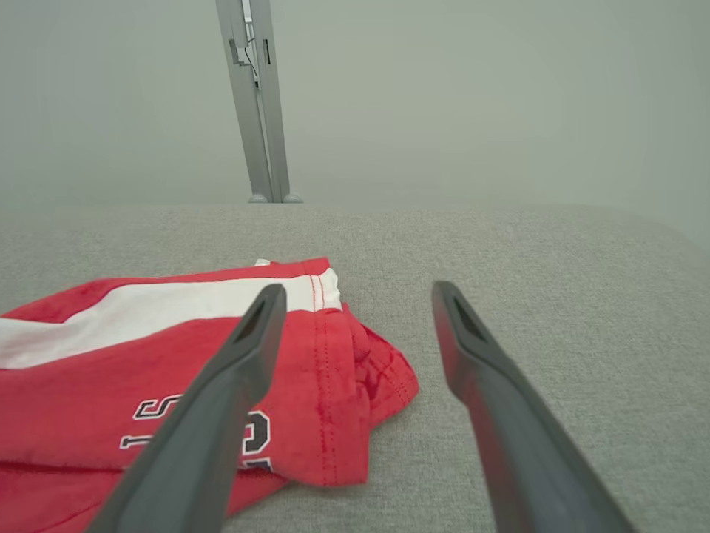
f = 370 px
Find how much deeper point <21, 252> is than point <548, 306> in this image.
Just about 4.6 centimeters.
Find how much deeper point <225, 109> is than point <26, 361> in this image.
Just about 44.0 centimeters.
Find how much deeper point <101, 200> is than point <667, 122> in this image.
Just about 10.8 centimeters.
What's the camera depth reading for point <373, 20>?
Maybe 54.2 centimeters.
